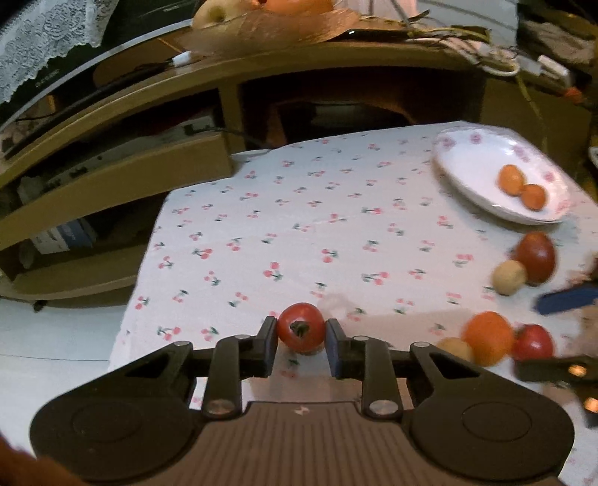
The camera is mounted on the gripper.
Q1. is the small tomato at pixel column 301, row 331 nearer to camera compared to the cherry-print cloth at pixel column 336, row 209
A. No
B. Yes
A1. B

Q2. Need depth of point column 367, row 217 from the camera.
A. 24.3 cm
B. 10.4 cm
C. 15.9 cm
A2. A

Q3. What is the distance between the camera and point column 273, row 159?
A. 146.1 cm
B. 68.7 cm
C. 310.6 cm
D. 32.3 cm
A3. D

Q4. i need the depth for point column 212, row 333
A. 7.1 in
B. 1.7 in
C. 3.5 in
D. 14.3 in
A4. A

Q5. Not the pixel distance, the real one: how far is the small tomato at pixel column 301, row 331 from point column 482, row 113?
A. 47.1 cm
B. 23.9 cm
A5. A

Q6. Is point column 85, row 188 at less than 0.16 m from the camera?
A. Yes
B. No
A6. B

